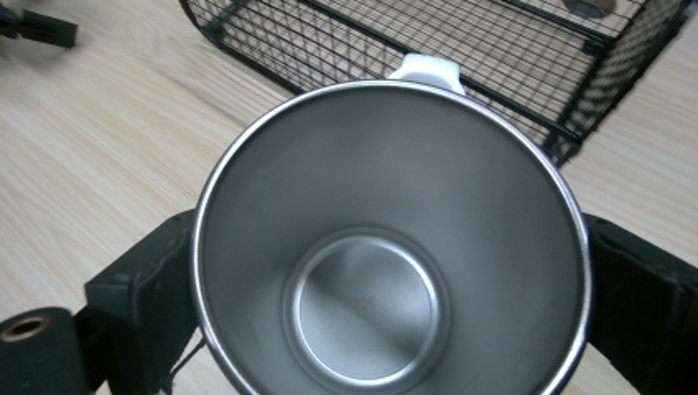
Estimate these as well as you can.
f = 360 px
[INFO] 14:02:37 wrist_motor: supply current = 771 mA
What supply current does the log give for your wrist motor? The log gives a supply current of 771 mA.
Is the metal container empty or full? Empty
How much distance lies between the basket near (461, 50) and the point at (17, 298), point to point? No need to be exact. 40 cm
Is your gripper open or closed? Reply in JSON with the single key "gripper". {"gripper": "open"}
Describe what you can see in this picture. A round stainless steel container, seen from above, sits between black gripper fingers, with a black wire mesh basket behind it on a light wood-grain surface.
